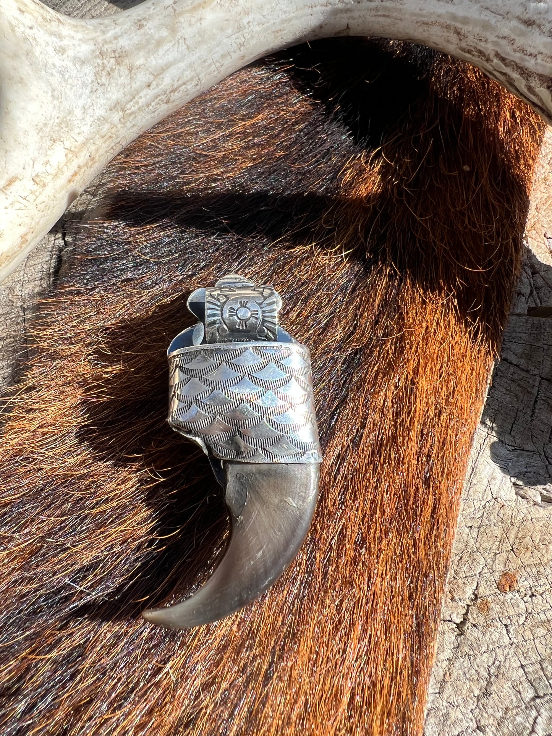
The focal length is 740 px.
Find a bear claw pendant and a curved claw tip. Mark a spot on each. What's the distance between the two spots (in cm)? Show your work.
Bear claw pendant: at (245, 439), depth ≈ 14.1 cm
Curved claw tip: at (251, 541), depth ≈ 14.0 cm
Gap in the image plane ≈ 1.9 cm
Depth gap = 14.1 - 14.0 = 0.1 cm
Total distance = √(gap in the image plane² + depth gap²) = √(1.9² + 0.1²) = 1.9 cm
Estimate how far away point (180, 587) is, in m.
0.15
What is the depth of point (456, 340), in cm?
17.3
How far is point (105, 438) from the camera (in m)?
0.16
